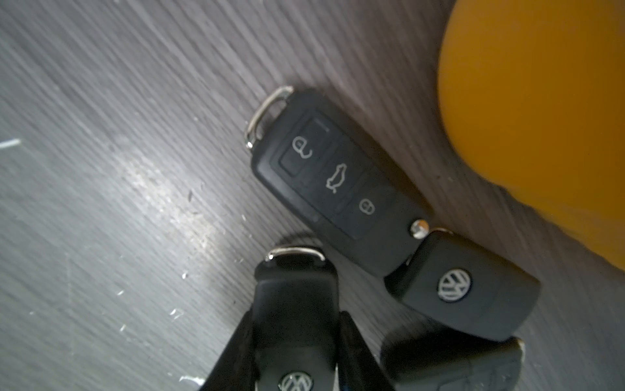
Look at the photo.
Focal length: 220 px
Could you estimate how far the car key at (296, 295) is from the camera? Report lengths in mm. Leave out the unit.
78
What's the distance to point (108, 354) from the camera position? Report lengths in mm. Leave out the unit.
94
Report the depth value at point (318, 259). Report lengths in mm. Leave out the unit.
84
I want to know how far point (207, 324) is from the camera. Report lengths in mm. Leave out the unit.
94
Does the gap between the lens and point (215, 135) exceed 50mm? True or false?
true
